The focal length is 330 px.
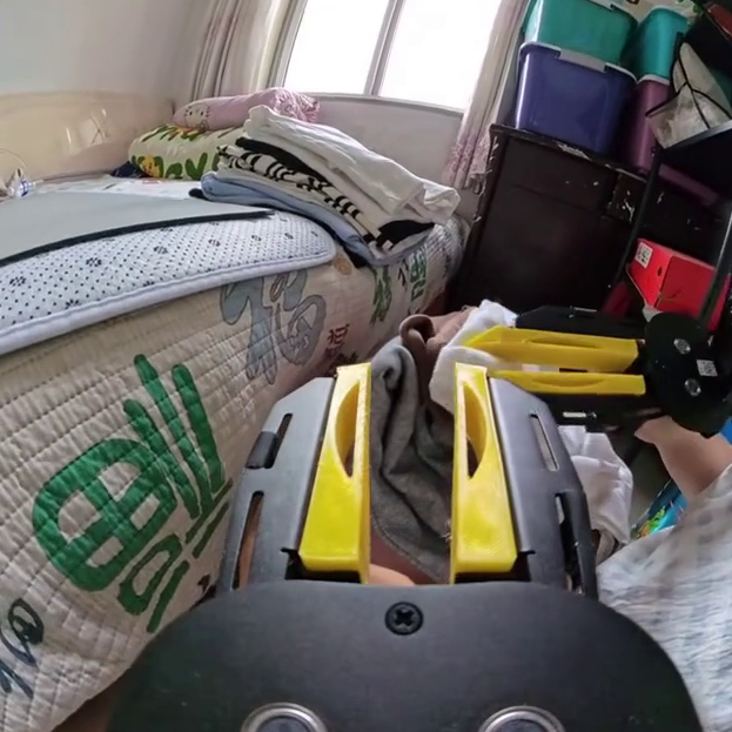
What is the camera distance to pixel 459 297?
6.157 ft

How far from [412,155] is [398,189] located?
1919 mm

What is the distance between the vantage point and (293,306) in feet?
1.821

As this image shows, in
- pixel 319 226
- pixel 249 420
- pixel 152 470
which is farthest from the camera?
pixel 319 226

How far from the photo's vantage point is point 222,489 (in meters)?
0.405

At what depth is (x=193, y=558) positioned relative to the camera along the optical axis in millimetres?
363

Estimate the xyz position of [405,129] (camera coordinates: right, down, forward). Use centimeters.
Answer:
(26.2, -186.0, 218.7)

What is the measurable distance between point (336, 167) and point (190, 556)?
881 millimetres

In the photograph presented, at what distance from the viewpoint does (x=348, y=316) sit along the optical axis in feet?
2.386

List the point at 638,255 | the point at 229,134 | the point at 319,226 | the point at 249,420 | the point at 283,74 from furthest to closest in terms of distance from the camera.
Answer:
the point at 283,74 > the point at 229,134 > the point at 638,255 > the point at 319,226 > the point at 249,420

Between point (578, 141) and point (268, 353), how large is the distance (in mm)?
1776

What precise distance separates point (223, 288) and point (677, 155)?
1.780 metres

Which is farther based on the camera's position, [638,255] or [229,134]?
[229,134]

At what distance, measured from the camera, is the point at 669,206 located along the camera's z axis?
1038 mm

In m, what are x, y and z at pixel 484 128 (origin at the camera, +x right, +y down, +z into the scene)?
(0.746, -1.595, 1.759)

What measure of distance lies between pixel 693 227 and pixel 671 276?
2.935 feet

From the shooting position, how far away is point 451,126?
2.030 metres

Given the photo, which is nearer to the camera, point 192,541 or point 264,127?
point 192,541

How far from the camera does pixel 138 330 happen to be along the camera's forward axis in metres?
0.298

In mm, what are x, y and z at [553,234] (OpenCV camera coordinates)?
(962, -691, 1442)

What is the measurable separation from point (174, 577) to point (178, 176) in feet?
8.330

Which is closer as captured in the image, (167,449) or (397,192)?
(167,449)

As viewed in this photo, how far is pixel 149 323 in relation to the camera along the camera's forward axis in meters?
0.313
